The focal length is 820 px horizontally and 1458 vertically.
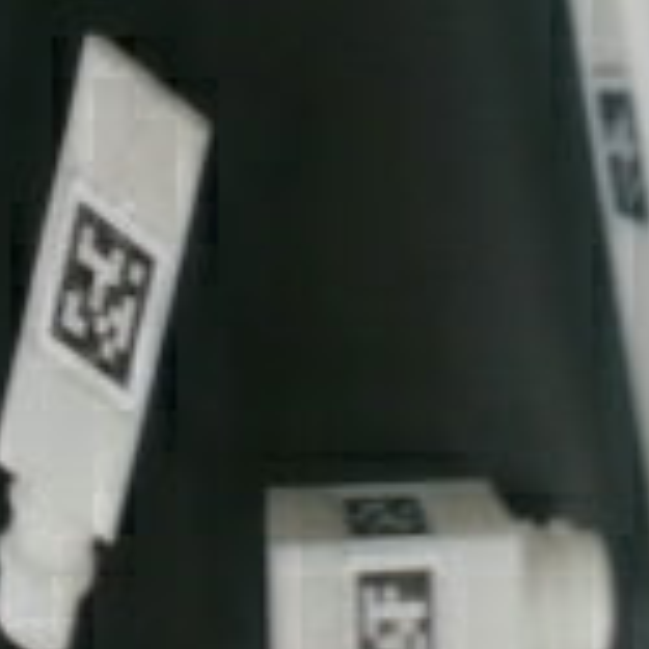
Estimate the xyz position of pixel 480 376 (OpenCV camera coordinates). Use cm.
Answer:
(4.3, 0.8, 23.3)

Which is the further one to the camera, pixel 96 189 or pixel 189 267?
pixel 189 267

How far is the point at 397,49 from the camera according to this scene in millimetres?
223

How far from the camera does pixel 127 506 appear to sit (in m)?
0.227

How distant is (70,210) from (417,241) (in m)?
0.093

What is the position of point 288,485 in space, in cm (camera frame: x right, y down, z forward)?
(-1.0, 2.6, 23.1)

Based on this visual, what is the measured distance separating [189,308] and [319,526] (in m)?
0.049

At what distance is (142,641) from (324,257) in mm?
81

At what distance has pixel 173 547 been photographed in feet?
0.751

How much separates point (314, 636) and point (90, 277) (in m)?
0.074

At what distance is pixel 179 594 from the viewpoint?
0.230 meters

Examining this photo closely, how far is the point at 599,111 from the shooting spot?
223 mm

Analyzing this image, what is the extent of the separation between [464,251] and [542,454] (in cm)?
4.0

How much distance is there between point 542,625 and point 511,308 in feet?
0.164

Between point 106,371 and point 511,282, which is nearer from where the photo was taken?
point 106,371

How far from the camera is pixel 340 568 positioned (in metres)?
0.203

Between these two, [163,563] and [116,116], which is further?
[163,563]

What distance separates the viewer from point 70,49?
0.704 feet

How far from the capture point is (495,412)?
23.5 cm

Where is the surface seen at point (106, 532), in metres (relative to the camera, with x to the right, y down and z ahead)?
(-0.053, 0.029, 0.196)

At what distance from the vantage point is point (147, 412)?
8.86 inches
